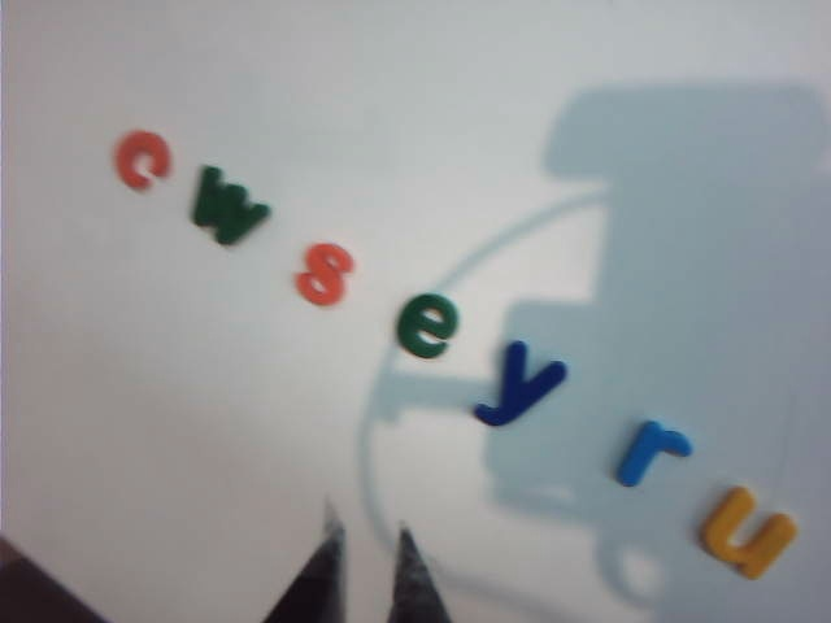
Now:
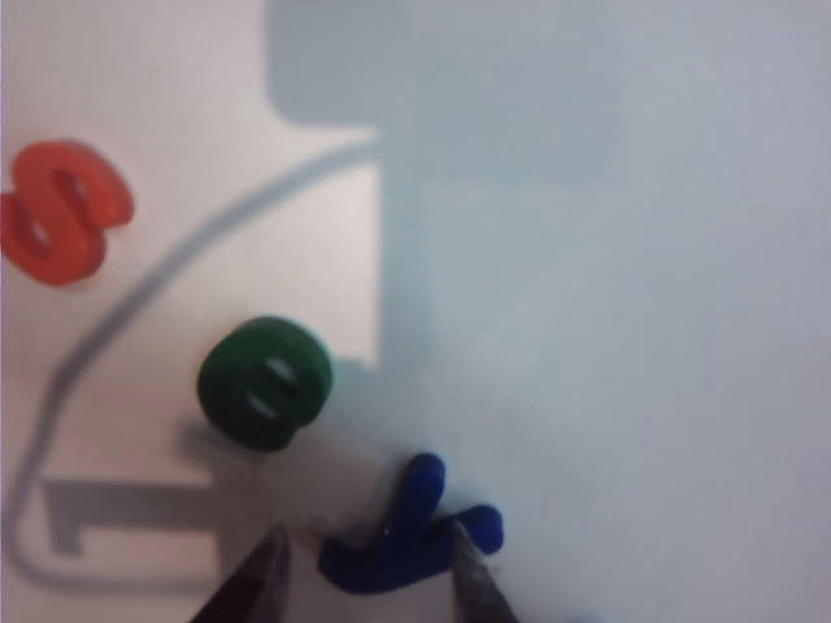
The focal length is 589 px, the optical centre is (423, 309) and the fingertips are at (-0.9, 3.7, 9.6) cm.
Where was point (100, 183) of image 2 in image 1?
[340, 257]
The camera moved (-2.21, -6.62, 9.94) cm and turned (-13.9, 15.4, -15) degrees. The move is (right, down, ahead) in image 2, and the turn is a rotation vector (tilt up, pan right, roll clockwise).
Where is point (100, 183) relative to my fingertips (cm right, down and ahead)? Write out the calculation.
In image 1: (340, 257)
Lens distortion: small
Without the rotation = (340, 257) rotated by (13.9, -15.4, 15) degrees = (198, 52)
Shift in y = 52 - 183 = -131 px
Pixels from centre = 52 - 309 = -257 px
Depth = (focal length × move down - pixels from centre × move ahead) / shift = (589 × (-6.62) - (-257) × 9.94) / (-131) = (-3899.18 - (-2554.58)) / (-131) = -1344.6 / (-131) = 10.3 cm
Right of the camera = (x - centre x) × depth / focal length = (100 - 423) × 10.3 / 589 = -5.6 cm
Down from the camera = (y - centre y) × depth / focal length = (183 - 309) × 10.3 / 589 = -2.2 cm
From the fingertips = (right, down, depth) - fingertips = (-5.6, -2.2, 10.3) - (-0.9, 3.7, 9.6) = (-4.7, -5.9, 0.7) cm
Would closing now pinch that exact spot? no
